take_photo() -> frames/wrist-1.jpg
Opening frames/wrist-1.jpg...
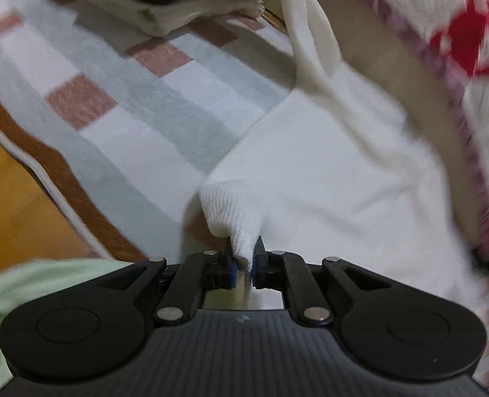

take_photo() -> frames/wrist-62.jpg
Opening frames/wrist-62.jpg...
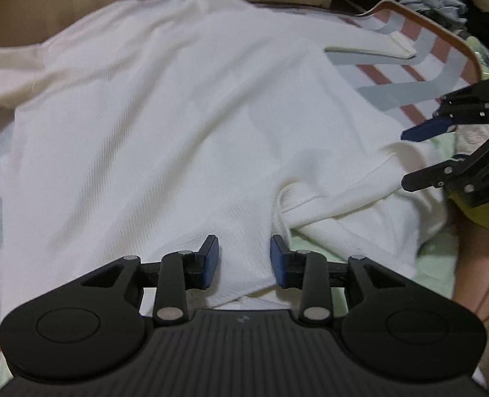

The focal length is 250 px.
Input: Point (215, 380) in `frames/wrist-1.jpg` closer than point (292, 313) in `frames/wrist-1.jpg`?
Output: Yes
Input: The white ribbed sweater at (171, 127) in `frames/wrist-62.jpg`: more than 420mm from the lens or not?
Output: No
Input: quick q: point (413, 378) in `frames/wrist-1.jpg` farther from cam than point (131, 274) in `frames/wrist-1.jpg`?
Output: No
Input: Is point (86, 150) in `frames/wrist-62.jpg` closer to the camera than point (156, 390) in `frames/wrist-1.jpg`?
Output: No
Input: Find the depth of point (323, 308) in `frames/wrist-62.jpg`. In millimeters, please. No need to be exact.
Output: 66mm
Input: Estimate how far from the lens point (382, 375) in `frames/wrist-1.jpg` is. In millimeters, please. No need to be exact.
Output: 38mm
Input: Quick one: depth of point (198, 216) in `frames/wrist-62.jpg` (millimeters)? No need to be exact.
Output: 192mm
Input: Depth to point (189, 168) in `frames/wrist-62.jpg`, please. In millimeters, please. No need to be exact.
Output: 211mm
